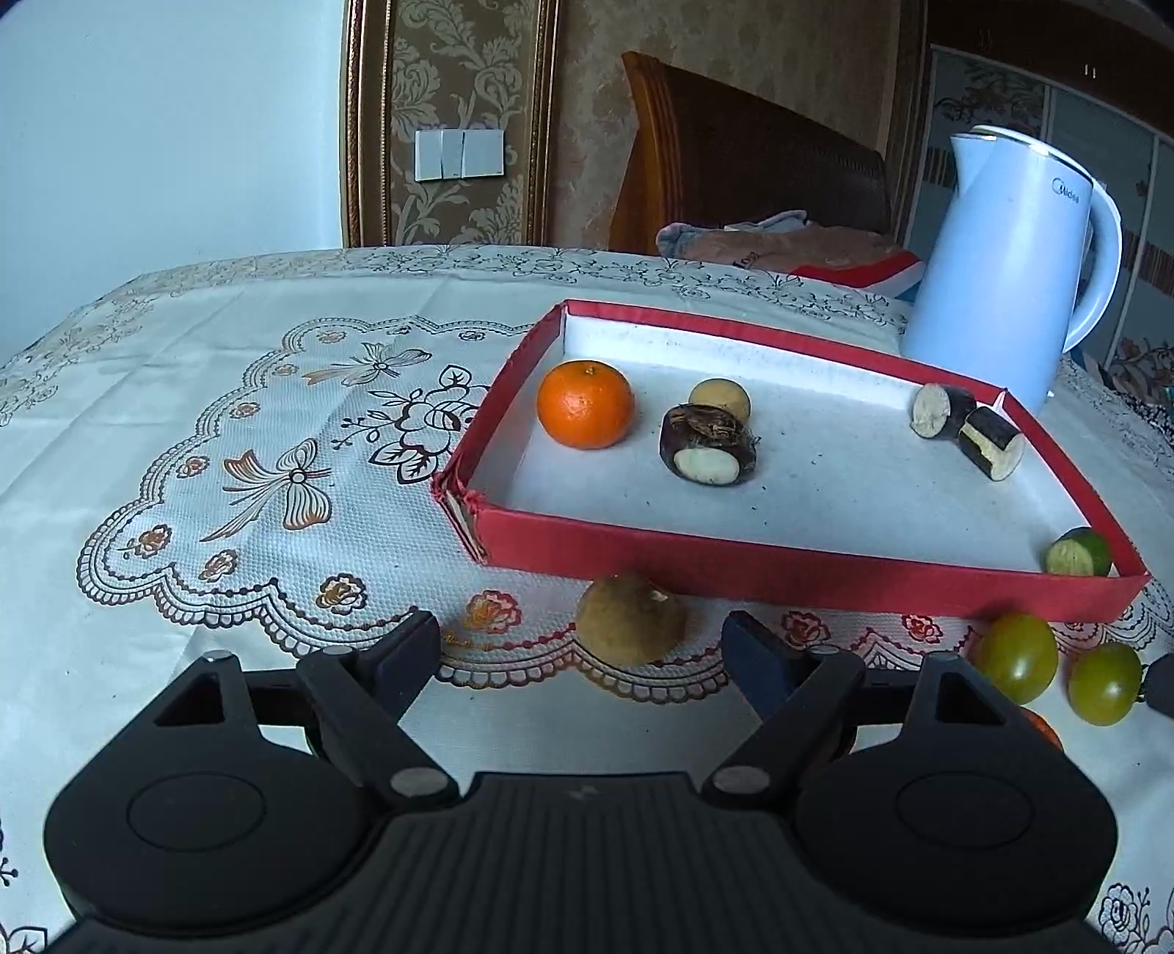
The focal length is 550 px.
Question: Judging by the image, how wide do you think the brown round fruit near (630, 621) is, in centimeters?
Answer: 3.1 centimeters

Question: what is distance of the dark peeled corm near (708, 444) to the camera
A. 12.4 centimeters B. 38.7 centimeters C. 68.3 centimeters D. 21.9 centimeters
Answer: D. 21.9 centimeters

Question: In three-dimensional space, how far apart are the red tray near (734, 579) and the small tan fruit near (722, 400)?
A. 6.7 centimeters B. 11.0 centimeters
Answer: B. 11.0 centimeters

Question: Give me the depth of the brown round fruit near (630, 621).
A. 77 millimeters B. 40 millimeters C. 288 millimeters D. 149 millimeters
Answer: D. 149 millimeters

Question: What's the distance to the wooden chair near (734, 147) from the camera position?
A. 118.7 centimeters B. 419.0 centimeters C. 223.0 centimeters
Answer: A. 118.7 centimeters

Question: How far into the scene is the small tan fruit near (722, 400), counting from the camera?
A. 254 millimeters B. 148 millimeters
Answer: A. 254 millimeters

